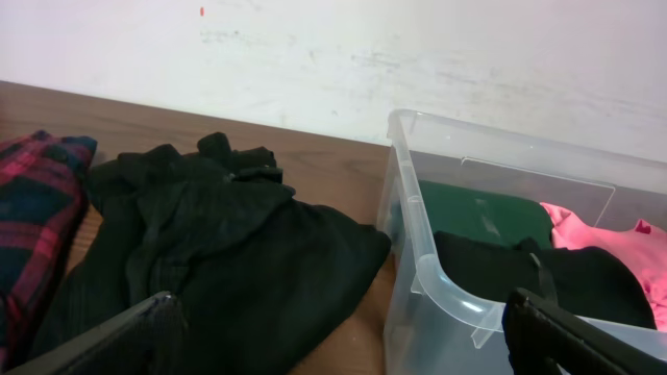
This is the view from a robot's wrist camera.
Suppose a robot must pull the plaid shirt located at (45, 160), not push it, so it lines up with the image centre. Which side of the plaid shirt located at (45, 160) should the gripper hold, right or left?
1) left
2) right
2) right

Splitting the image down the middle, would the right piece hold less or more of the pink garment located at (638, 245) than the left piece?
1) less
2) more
2) more

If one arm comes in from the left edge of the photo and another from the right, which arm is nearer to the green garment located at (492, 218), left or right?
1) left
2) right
2) right

